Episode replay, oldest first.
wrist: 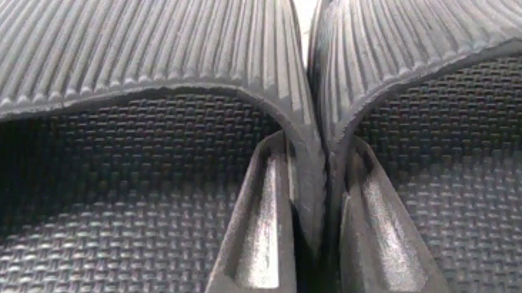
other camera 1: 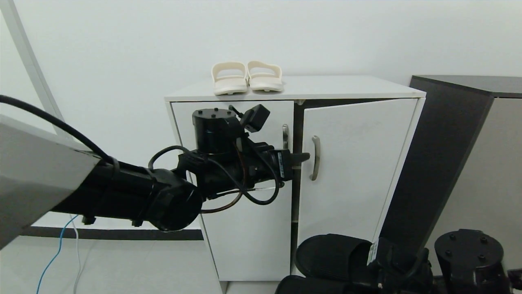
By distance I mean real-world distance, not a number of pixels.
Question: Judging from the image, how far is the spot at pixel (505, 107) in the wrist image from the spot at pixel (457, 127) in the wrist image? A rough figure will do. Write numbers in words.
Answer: two centimetres

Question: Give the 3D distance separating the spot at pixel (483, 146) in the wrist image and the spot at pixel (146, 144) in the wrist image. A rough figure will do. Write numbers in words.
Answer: ten centimetres

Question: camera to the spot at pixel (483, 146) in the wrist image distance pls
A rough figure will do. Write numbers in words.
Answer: fourteen centimetres

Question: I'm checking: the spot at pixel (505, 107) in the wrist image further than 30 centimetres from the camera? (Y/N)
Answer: N

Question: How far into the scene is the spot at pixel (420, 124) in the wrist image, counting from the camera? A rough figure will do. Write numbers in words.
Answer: fourteen centimetres

